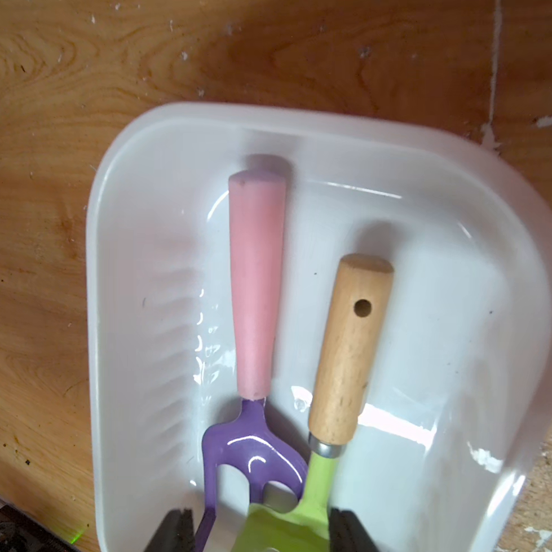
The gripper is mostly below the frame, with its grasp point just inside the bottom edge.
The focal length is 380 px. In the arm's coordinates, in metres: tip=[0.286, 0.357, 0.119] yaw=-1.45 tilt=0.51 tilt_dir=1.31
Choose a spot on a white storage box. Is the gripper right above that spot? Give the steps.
White storage box: at (471, 316)
Going straight down, the gripper lands at: (363, 392)
Offset right in the image ≈ 0.038 m
Offset up in the image ≈ 0.035 m
Image right, in the arm's axes = (cos(yaw), sin(yaw)) = (cos(-1.45), sin(-1.45)) = (0.121, -0.993)
Image up, in the arm's axes = (-sin(yaw), cos(yaw)) = (0.993, 0.121)
Move = offset right × image right + offset up × image up = 0.038 × (0.121, -0.993) + 0.035 × (0.993, 0.121) = (0.039, -0.033) m
New position = tip + move = (0.286, 0.357) + (0.039, -0.033) = (0.325, 0.324) m
Distance to move = √(0.039² + (-0.033)²) = 0.051 m
Lined up (within 0.02 m)? 0.051 ≥ 0.02, so no
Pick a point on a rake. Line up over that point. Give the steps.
Rake: at (351, 345)
Going straight down, the gripper lands at: (363, 392)
Offset right in the image ≈ -0.004 m
Offset up in the image ≈ 0.022 m
Image right, in the arm's axes = (cos(yaw), sin(yaw)) = (cos(-1.45), sin(-1.45)) = (0.121, -0.993)
Image up, in the arm's axes = (-sin(yaw), cos(yaw)) = (0.993, 0.121)
Move = offset right × image right + offset up × image up = -0.004 × (0.121, -0.993) + 0.022 × (0.993, 0.121) = (0.021, 0.007) m
New position = tip + move = (0.286, 0.357) + (0.021, 0.007) = (0.307, 0.364) m
Distance to move = √(0.021² + 0.007²) = 0.022 m
Lined up already (within 0.02 m)? 0.022 ≥ 0.02, so no
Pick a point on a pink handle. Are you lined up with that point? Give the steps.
Pink handle: at (256, 293)
Going straight down, the gripper lands at: (363, 392)
Offset right in the image ≈ -0.051 m
Offset up in the image ≈ 0.038 m
Image right, in the arm's axes = (cos(yaw), sin(yaw)) = (cos(-1.45), sin(-1.45)) = (0.121, -0.993)
Image up, in the arm's axes = (-sin(yaw), cos(yaw)) = (0.993, 0.121)
Move = offset right × image right + offset up × image up = -0.051 × (0.121, -0.993) + 0.038 × (0.993, 0.121) = (0.032, 0.055) m
New position = tip + move = (0.286, 0.357) + (0.032, 0.055) = (0.318, 0.412) m
Distance to move = √(0.032² + 0.055²) = 0.064 m
Lined up (within 0.02 m)? 0.064 ≥ 0.02, so no
